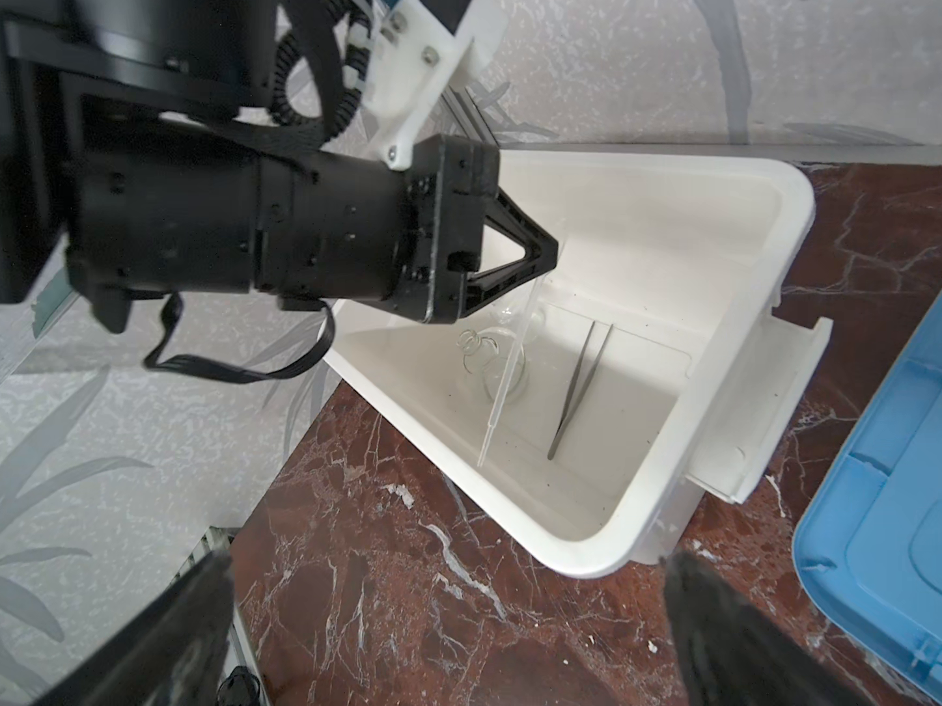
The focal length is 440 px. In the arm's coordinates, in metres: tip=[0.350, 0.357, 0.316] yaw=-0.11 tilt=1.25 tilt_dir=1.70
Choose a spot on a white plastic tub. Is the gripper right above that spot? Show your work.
White plastic tub: pixel (682, 232)
Where the gripper would land: (703, 668)
Error right in the image: about 0.089 m, after correcting for the viewing angle (in raw pixels, the point is left of the landing spot)
Error up in the image: about 0.226 m
Image right, in the arm's axes = (cos(yaw), sin(yaw)) = (cos(-0.11), sin(-0.11)) = (0.994, -0.110)
Image up, in the arm's axes = (-sin(yaw), cos(yaw)) = (0.110, 0.994)
Move = error right * image right + error up * image up = 0.089 * (0.994, -0.110) + 0.226 * (0.110, 0.994) = (0.113, 0.215) m
New position = tip + move = (0.350, 0.357) + (0.113, 0.215) = (0.463, 0.572) m
Length of the move = sqrt(0.113^2 + 0.215^2) = 0.243 m
Lined up (within 0.02 m)? 0.243 >= 0.02, so no
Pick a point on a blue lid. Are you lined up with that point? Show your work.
Blue lid: pixel (938, 541)
Where the gripper would land: (703, 668)
Error right in the image: about 0.143 m
Error up in the image: about 0.049 m
Image right, in the arm's axes = (cos(yaw), sin(yaw)) = (cos(-0.11), sin(-0.11)) = (0.994, -0.110)
Image up, in the arm's axes = (-sin(yaw), cos(yaw)) = (0.110, 0.994)
Move = error right * image right + error up * image up = 0.143 * (0.994, -0.110) + 0.049 * (0.110, 0.994) = (0.148, 0.033) m
New position = tip + move = (0.350, 0.357) + (0.148, 0.033) = (0.498, 0.390) m
Length of the move = sqrt(0.148^2 + 0.033^2) = 0.152 m
Lined up (within 0.02 m)? 0.152 >= 0.02, so no
